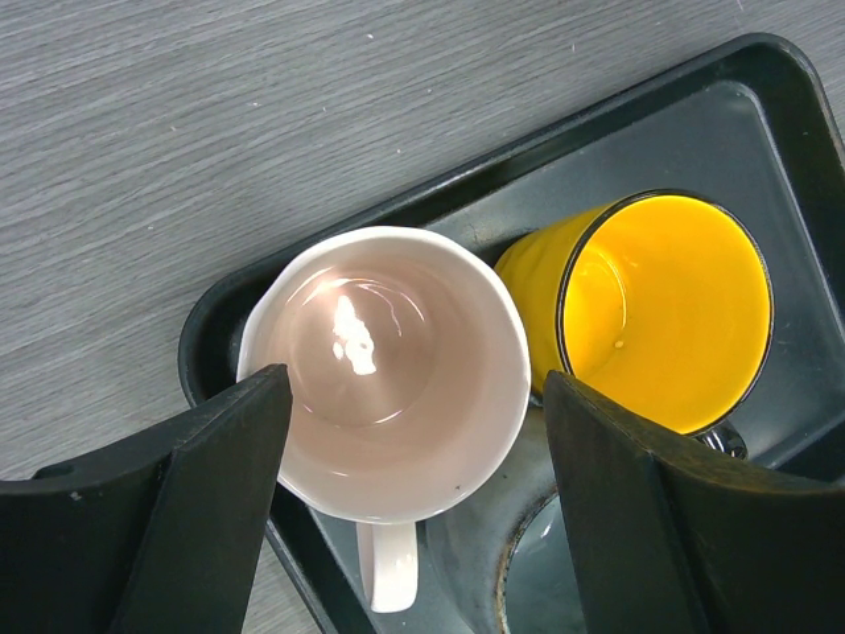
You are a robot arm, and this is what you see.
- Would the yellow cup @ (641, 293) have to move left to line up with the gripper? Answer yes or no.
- yes
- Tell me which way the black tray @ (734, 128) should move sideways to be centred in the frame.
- left
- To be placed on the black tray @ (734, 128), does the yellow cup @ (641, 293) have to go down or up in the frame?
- up
